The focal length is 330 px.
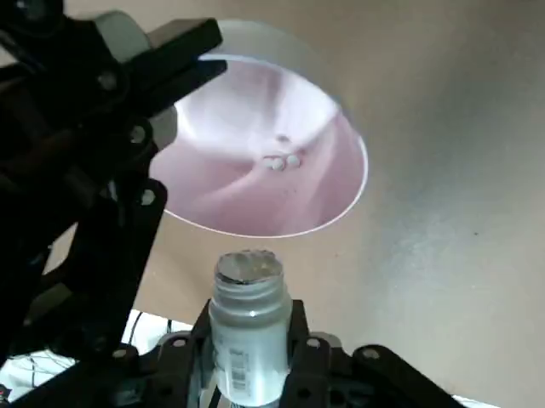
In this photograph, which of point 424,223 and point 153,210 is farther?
point 424,223

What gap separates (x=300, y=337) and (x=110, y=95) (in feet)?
0.319

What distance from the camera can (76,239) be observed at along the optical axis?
0.353 ft

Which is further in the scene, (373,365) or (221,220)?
(221,220)

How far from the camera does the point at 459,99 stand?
0.254 metres

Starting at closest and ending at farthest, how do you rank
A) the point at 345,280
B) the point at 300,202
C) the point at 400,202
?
the point at 300,202, the point at 400,202, the point at 345,280

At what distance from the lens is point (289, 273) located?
412mm

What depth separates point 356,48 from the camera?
0.249m

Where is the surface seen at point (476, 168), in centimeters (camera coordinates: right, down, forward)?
(17.5, -3.5, 28.3)

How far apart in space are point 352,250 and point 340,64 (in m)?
0.198

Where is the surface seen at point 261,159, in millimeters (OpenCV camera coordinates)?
(-8, -34, 225)

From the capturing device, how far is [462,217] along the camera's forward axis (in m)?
0.313

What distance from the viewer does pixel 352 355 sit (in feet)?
0.345

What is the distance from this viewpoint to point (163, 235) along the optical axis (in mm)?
423

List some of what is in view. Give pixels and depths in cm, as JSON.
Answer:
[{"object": "pink bowl", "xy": [260, 152], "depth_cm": 22.3}, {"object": "vitamin box", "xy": [250, 327], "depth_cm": 11.6}]

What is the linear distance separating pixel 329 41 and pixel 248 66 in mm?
105

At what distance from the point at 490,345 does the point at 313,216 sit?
1.182 ft

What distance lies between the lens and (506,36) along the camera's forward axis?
22.4cm
